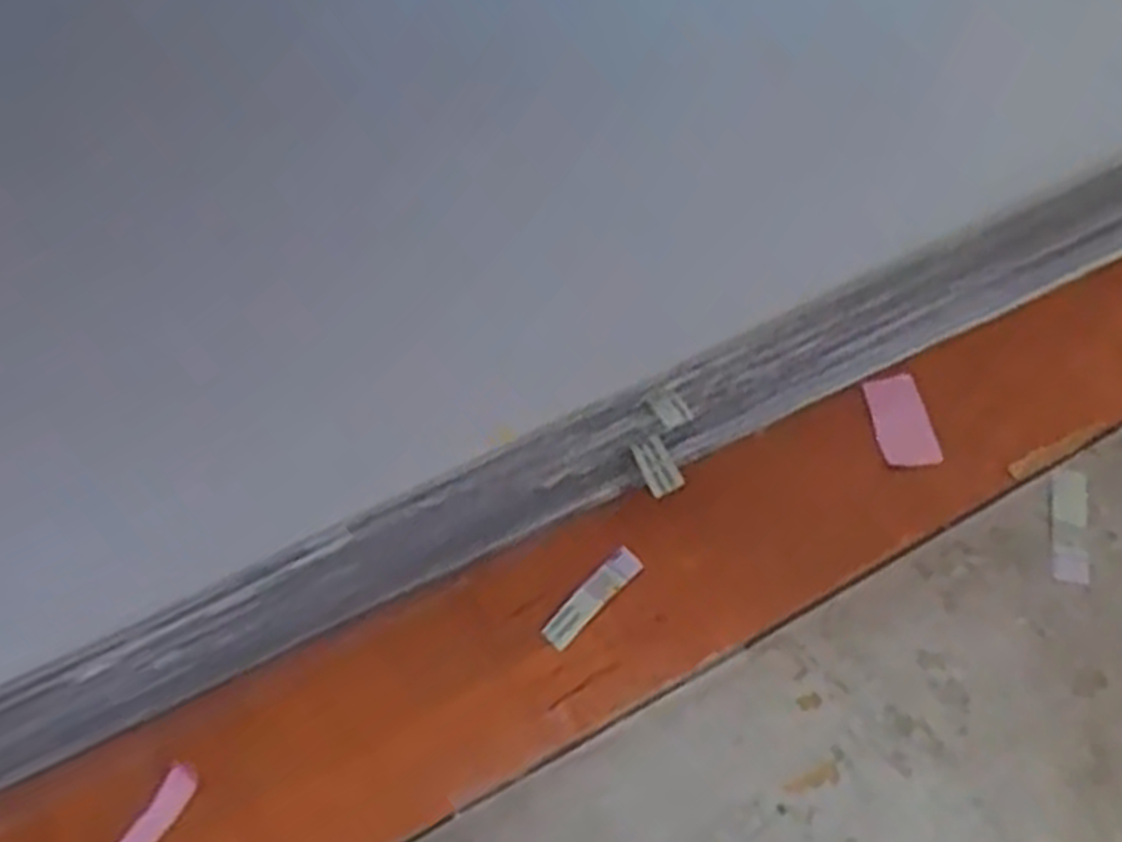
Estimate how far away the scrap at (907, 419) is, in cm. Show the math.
Endpoints: (886, 377), (916, 467)
Physical span ~ 3.0 cm
Apparent span = sqrt((916 - 886)**2 + (467 - 377)**2) = 95 px
Focal length ~ 1190 px
Distance from the camera = focal length * physical span / apparent span = 1190 * 3.0 / 95 = 37.6 cm
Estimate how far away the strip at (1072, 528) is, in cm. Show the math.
Endpoints: (1068, 469), (1071, 583)
Physical span ~ 3.4 cm
Apparent span = sqrt((1071 - 1068)**2 + (583 - 469)**2) = 114 px
Distance from the camera = focal length * physical span / apparent span = 1190 * 3.4 / 114 = 35.5 cm
